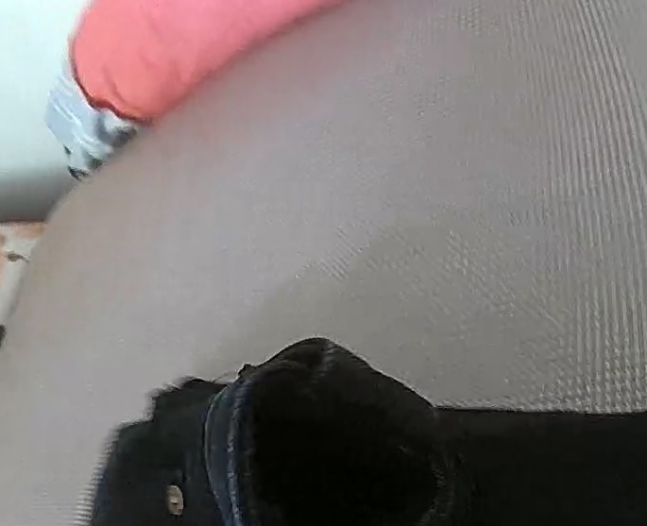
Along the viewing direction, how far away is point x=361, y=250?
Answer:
About 25.5 centimeters
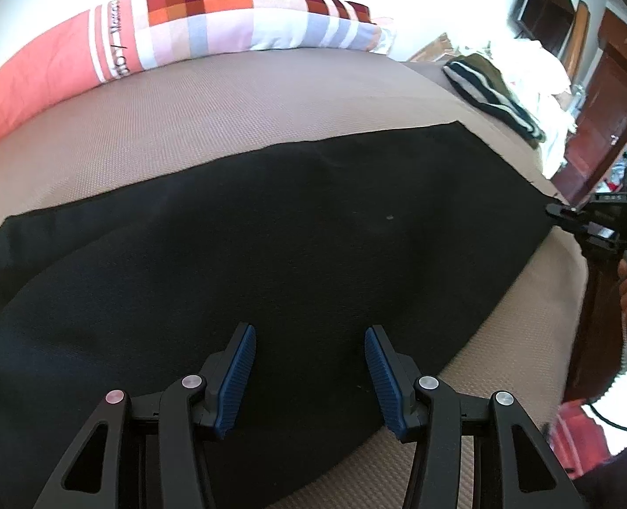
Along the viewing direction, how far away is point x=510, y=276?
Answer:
About 17.8 centimeters
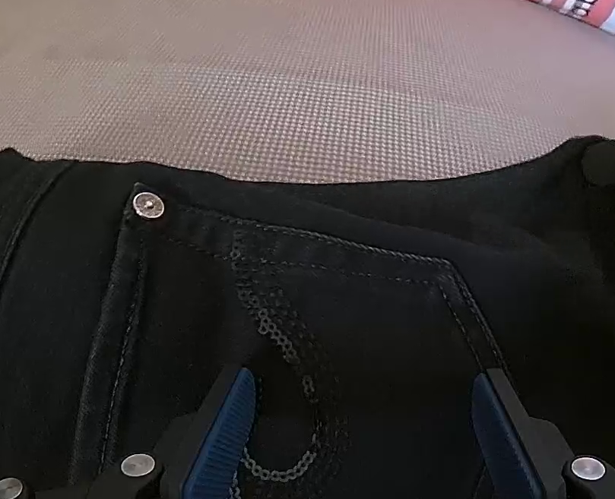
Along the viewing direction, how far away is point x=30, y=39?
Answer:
About 24.9 centimeters
